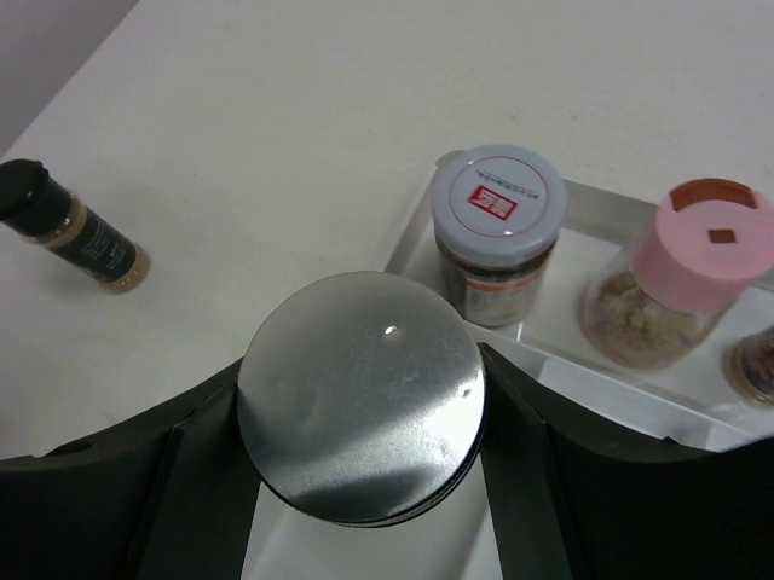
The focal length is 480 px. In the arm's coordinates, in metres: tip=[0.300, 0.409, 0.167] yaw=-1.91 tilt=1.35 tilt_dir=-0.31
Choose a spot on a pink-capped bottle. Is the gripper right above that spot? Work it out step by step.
Pink-capped bottle: pixel (699, 266)
Spot straight below the gripper: (373, 355)
Offset right in the picture ~ 0.119 m
Offset up in the picture ~ 0.038 m
Picture right, in the arm's axes = (cos(yaw), sin(yaw)) = (cos(-1.91), sin(-1.91)) = (-0.333, -0.943)
Picture up, in the arm's axes = (-sin(yaw), cos(yaw)) = (0.943, -0.333)
Move = offset right * picture right + offset up * picture up = 0.119 * (-0.333, -0.943) + 0.038 * (0.943, -0.333) = (-0.004, -0.125) m
New position = tip + move = (0.300, 0.409) + (-0.004, -0.125) = (0.296, 0.284) m
Length of the move = sqrt((-0.004)**2 + (-0.125)**2) = 0.125 m
Lined up (within 0.02 m)? 0.125 >= 0.02, so no
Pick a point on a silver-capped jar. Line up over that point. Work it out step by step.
Silver-capped jar: pixel (360, 387)
Spot straight below the gripper: (373, 355)
Offset right in the picture ~ 0.004 m
Offset up in the picture ~ -0.022 m
Picture right, in the arm's axes = (cos(yaw), sin(yaw)) = (cos(-1.91), sin(-1.91)) = (-0.333, -0.943)
Picture up, in the arm's axes = (-sin(yaw), cos(yaw)) = (0.943, -0.333)
Move = offset right * picture right + offset up * picture up = 0.004 * (-0.333, -0.943) + (-0.022) * (0.943, -0.333) = (-0.022, 0.004) m
New position = tip + move = (0.300, 0.409) + (-0.022, 0.004) = (0.278, 0.413) m
Length of the move = sqrt((-0.022)**2 + 0.004**2) = 0.022 m
Lined up before moving (within 0.02 m)? 0.022 >= 0.02, so no
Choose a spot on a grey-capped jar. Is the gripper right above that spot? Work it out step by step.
Grey-capped jar: pixel (498, 230)
Spot straight below the gripper: (373, 355)
Offset right in the picture ~ 0.048 m
Offset up in the picture ~ 0.070 m
Picture right, in the arm's axes = (cos(yaw), sin(yaw)) = (cos(-1.91), sin(-1.91)) = (-0.333, -0.943)
Picture up, in the arm's axes = (-sin(yaw), cos(yaw)) = (0.943, -0.333)
Move = offset right * picture right + offset up * picture up = 0.048 * (-0.333, -0.943) + 0.070 * (0.943, -0.333) = (0.050, -0.069) m
New position = tip + move = (0.300, 0.409) + (0.050, -0.069) = (0.350, 0.340) m
Length of the move = sqrt(0.050**2 + (-0.069)**2) = 0.085 m
Lined up (within 0.02 m)? 0.085 >= 0.02, so no
